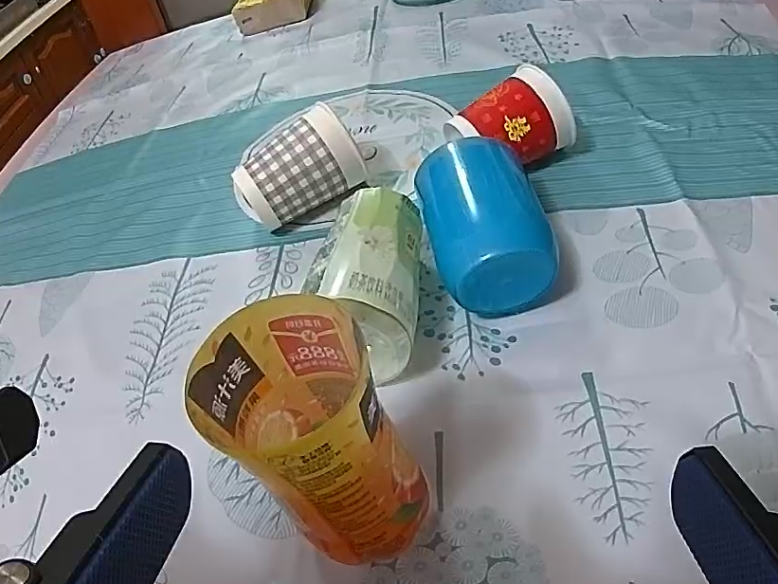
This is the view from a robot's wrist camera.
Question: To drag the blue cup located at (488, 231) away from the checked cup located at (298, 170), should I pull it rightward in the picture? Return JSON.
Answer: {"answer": "yes"}

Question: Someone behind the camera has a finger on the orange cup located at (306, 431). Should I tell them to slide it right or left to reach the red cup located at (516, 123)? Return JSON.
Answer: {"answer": "right"}

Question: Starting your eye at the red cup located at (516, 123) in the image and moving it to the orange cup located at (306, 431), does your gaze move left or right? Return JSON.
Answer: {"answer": "left"}

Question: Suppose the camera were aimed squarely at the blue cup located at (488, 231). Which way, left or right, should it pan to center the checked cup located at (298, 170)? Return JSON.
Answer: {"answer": "left"}

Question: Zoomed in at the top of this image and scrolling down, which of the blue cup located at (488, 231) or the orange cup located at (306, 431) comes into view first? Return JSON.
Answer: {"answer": "the blue cup"}

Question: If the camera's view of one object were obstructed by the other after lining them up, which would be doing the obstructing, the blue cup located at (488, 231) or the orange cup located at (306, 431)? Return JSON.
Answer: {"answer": "the orange cup"}

